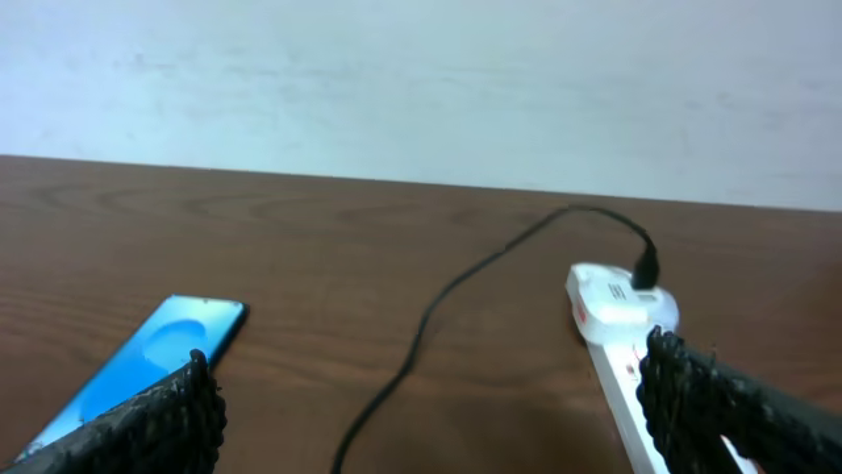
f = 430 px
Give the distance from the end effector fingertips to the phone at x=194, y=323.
Looks like 309 mm.
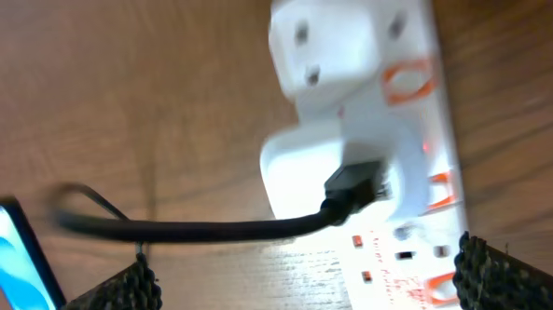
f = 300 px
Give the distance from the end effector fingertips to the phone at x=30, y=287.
Looks like 340 mm.
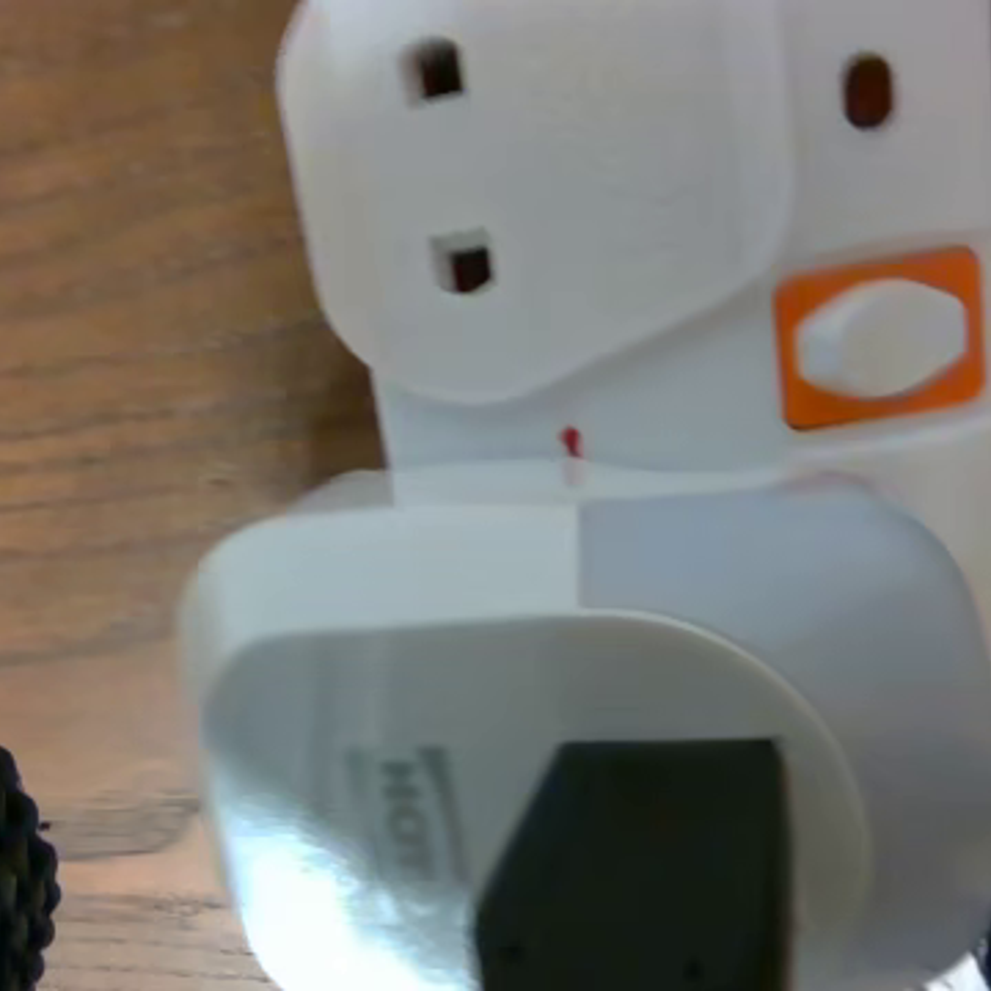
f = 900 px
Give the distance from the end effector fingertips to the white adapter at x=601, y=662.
Looks like 39 mm.
